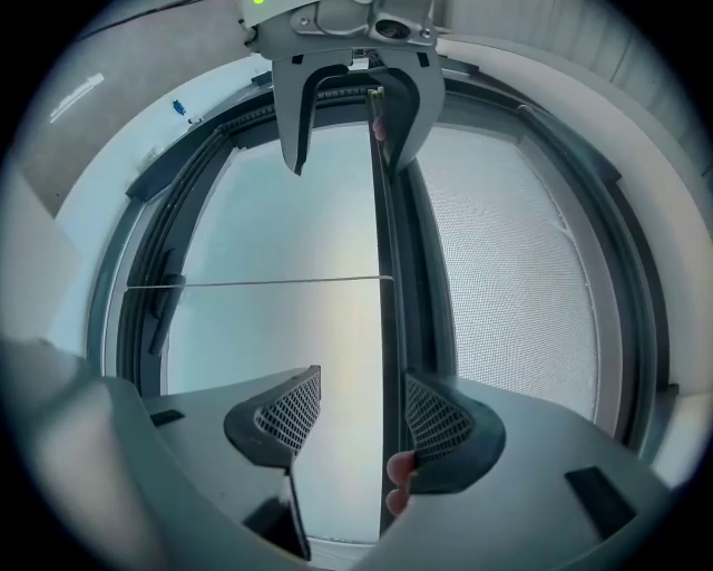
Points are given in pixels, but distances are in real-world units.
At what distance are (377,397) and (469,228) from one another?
0.775 feet

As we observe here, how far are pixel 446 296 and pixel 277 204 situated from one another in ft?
0.870

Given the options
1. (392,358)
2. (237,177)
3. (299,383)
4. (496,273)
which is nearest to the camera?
(299,383)

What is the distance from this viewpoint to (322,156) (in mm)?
264

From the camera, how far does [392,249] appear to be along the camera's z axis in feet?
0.356

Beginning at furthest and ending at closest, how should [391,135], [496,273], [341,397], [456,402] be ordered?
[496,273] > [341,397] > [391,135] > [456,402]

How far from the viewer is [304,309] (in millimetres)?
181

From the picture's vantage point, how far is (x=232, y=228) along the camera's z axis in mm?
230

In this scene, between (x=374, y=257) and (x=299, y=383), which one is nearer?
(x=299, y=383)

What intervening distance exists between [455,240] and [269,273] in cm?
24.1

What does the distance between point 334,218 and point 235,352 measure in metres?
0.216

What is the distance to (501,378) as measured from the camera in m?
0.141

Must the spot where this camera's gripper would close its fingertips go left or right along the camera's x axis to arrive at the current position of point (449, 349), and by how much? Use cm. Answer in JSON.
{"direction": "right", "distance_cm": 5.8}

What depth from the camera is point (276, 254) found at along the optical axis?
205mm

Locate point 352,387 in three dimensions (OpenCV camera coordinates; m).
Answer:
(-0.007, 0.101, 0.154)

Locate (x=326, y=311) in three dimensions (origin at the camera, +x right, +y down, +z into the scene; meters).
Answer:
(-0.036, 0.027, 0.179)

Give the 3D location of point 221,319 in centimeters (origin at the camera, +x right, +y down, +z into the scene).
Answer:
(-18.6, 4.3, 18.5)

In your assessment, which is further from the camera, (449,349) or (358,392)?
(358,392)

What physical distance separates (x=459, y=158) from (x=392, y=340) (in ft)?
1.151

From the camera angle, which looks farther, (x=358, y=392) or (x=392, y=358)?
(x=358, y=392)

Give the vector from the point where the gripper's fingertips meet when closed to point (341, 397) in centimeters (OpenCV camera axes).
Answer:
(-1.2, 5.9, 4.5)

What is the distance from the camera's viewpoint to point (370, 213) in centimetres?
21.3

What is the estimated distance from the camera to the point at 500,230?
0.194 meters

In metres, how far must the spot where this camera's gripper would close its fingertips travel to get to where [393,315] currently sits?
0.046

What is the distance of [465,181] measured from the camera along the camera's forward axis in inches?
8.81

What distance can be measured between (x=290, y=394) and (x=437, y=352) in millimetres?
80

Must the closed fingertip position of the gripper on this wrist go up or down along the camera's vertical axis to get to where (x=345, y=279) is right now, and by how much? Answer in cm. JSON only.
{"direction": "up", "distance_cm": 6.2}
